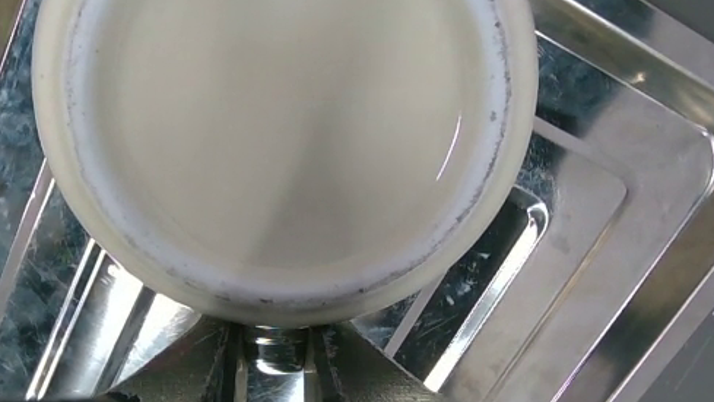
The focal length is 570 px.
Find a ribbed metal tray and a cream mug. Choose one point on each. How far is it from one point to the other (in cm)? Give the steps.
Ribbed metal tray: pixel (646, 190), depth ≈ 18.9 cm
Cream mug: pixel (281, 75), depth ≈ 9.5 cm
Difference in the image plane ≈ 12.0 cm
Depth difference = 18.9 − 9.5 = 9.4 cm
Straight-line distance = √(difference in the image plane² + depth difference²) = √(12.0² + 9.4²) = 15.2 cm
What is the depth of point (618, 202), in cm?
19.0
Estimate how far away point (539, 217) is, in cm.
19.0
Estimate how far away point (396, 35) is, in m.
0.094
